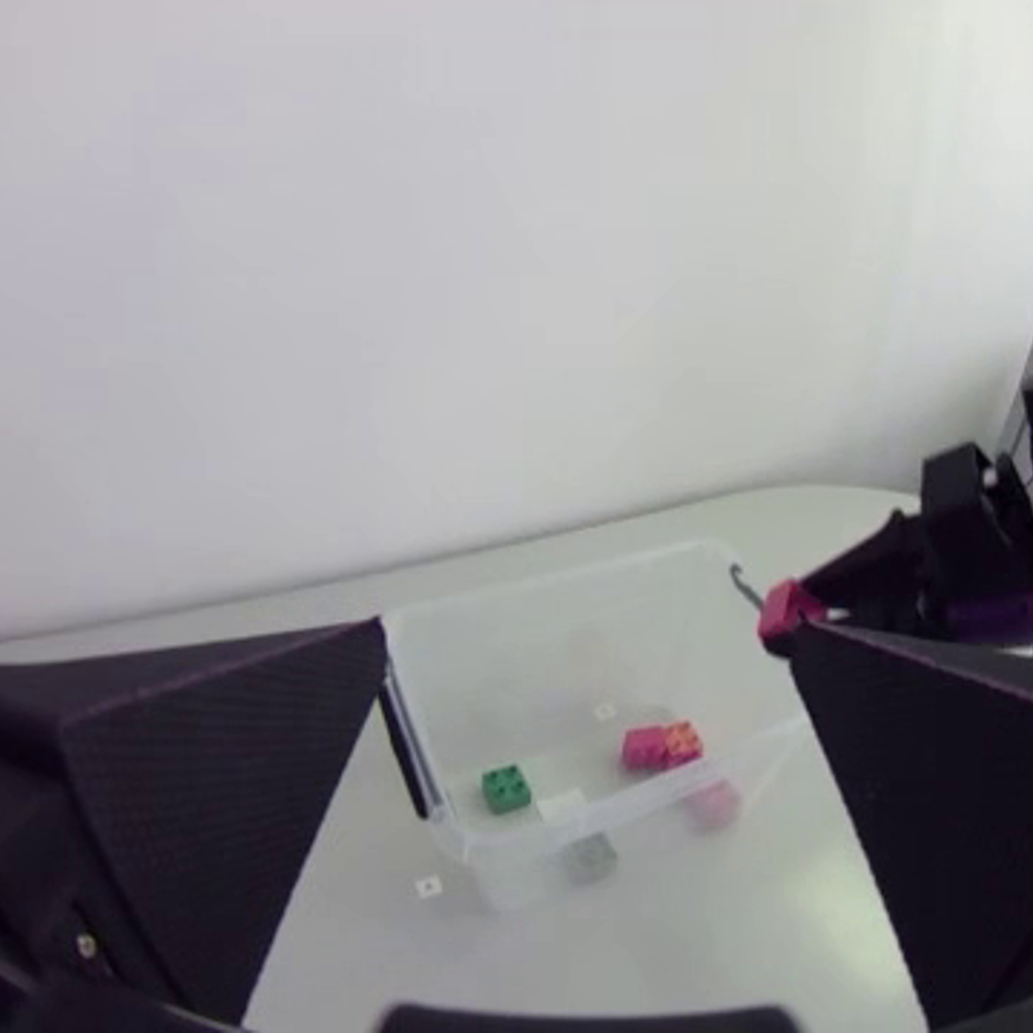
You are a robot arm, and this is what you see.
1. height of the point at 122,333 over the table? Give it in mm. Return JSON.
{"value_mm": 316}
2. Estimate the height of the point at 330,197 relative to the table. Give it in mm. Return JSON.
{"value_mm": 413}
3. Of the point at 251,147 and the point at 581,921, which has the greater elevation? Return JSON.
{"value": "point at 251,147"}
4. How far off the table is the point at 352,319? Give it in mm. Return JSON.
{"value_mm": 295}
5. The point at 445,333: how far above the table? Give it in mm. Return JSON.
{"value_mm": 270}
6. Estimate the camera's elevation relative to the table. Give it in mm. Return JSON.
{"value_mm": 484}
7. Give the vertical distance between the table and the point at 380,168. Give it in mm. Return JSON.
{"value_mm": 436}
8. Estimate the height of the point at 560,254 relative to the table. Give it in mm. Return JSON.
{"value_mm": 345}
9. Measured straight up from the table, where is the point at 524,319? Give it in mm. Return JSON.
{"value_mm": 277}
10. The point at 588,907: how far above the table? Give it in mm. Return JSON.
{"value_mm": 0}
